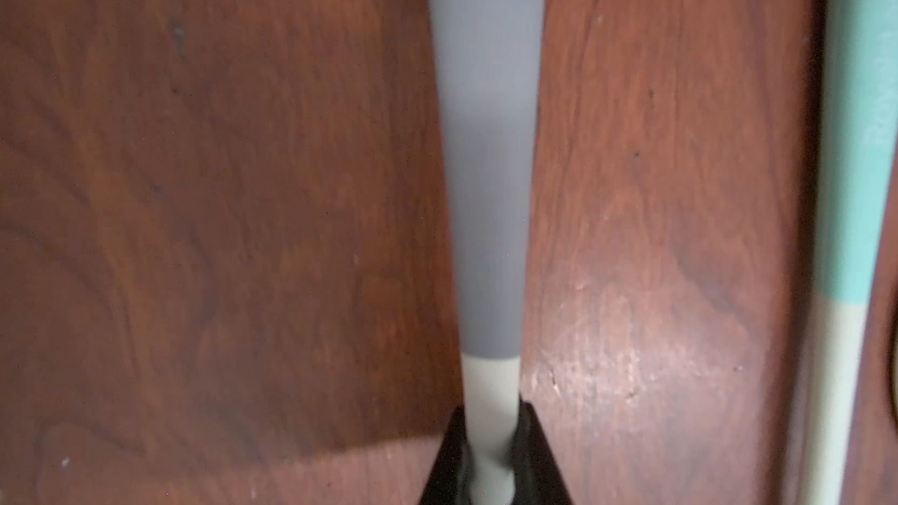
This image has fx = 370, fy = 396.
**Quick one: depth of the teal spatula seen at 867,98?
(A) 9.1 centimetres
(B) 19.9 centimetres**
A

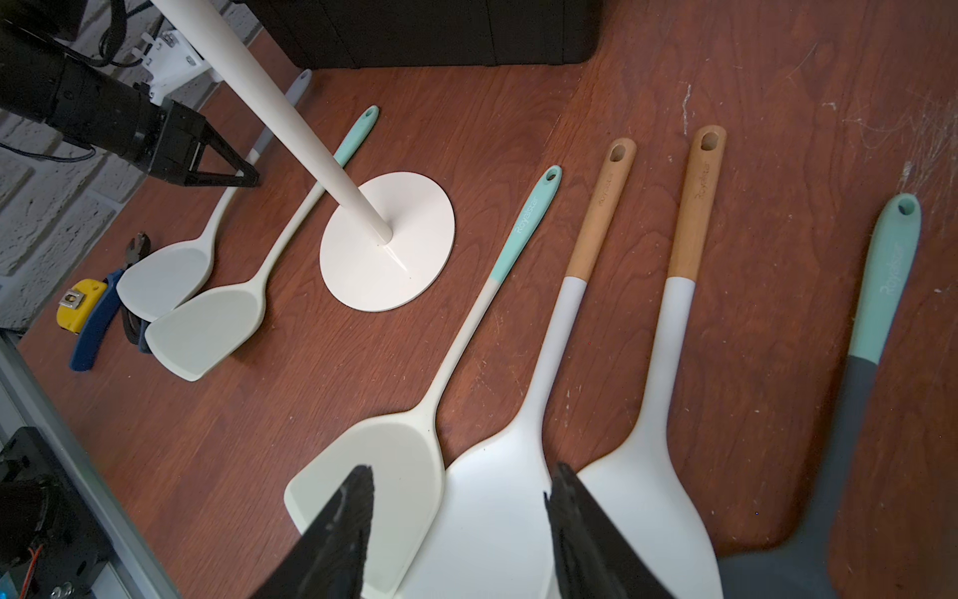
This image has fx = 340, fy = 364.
**Quick one: depth of the wood spatula seen at 492,492?
(A) 44.8 centimetres
(B) 91.3 centimetres
(C) 22.0 centimetres**
C

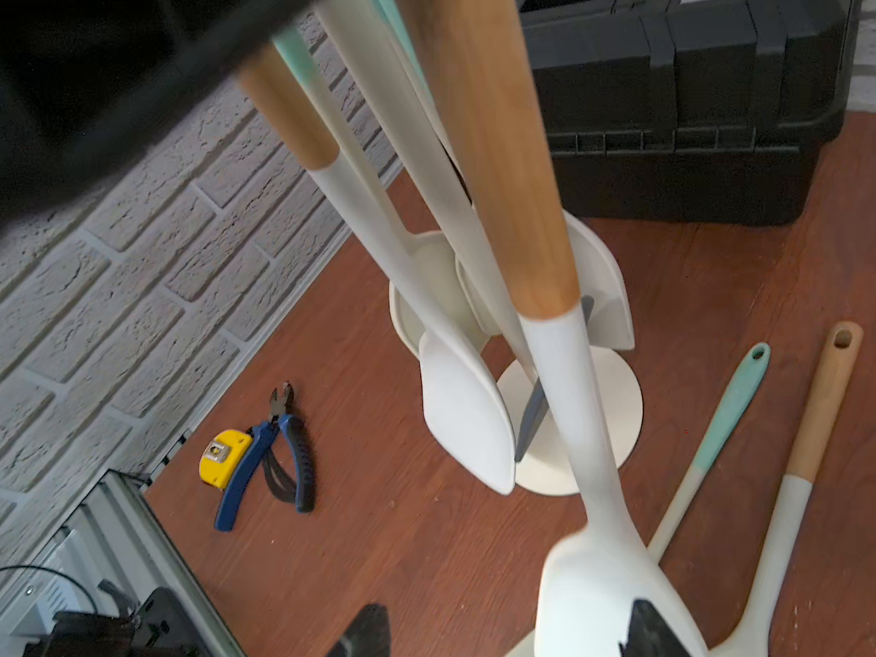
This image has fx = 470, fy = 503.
**Quick one: depth of the spatula seen at 537,168?
(A) 9.4 centimetres
(B) 5.8 centimetres
(C) 15.2 centimetres**
A

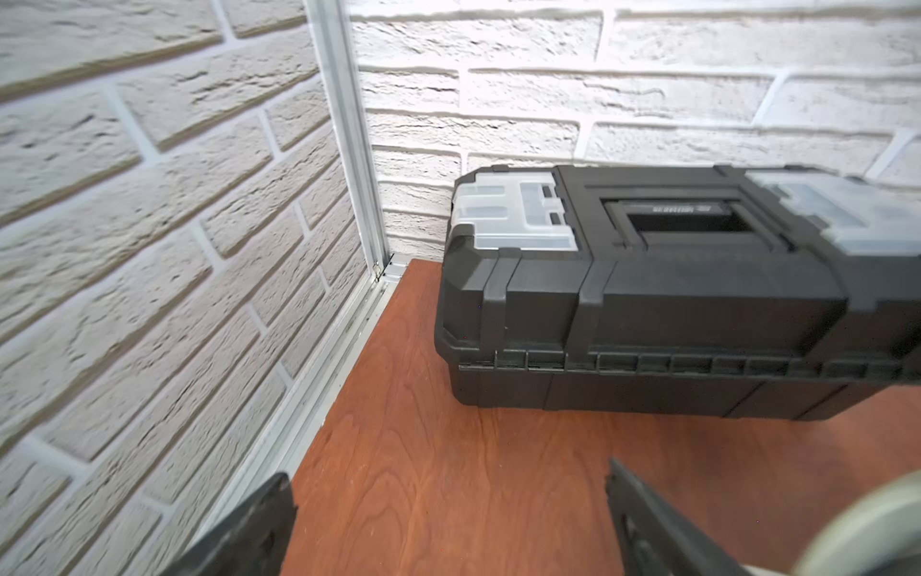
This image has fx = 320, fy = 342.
**Quick one: depth of the toolbox seen at 647,299?
(A) 6.7 centimetres
(B) 23.3 centimetres
(C) 3.6 centimetres
(D) 12.5 centimetres**
B

